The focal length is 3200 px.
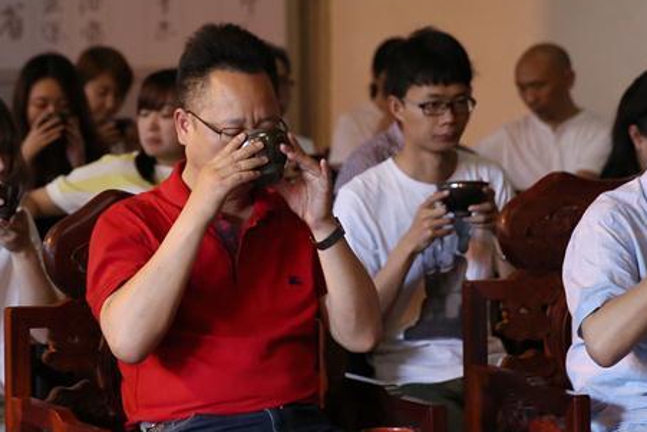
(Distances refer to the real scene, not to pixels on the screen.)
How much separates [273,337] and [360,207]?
1180mm

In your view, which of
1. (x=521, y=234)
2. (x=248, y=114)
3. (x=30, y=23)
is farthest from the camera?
(x=30, y=23)

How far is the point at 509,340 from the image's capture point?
19.9 ft

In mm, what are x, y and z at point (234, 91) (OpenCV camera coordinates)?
(-129, -181, 4626)

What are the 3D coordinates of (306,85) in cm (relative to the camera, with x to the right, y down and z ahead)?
(-6, -48, 1166)

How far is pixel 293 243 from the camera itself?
191 inches

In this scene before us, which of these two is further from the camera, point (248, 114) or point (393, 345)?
point (393, 345)

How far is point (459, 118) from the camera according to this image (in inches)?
235

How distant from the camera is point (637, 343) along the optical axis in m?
4.97

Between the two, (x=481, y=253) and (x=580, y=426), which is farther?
(x=481, y=253)

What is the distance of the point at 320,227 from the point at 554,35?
19.6 ft

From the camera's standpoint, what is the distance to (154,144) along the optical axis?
7.24 meters

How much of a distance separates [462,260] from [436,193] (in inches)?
15.5

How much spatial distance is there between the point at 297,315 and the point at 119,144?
4.24 m

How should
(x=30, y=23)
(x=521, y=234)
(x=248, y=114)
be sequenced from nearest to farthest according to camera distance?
1. (x=248, y=114)
2. (x=521, y=234)
3. (x=30, y=23)

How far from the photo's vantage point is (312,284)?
484 centimetres

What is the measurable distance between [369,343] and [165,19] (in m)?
6.51

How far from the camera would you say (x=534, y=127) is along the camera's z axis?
31.4 feet

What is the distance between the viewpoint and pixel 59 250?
16.4 feet

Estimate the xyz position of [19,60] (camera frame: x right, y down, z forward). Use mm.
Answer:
(-1036, -528, 10875)

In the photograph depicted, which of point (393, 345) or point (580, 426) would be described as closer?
point (580, 426)

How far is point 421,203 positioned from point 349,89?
5.68 m

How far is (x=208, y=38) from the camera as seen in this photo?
4720mm
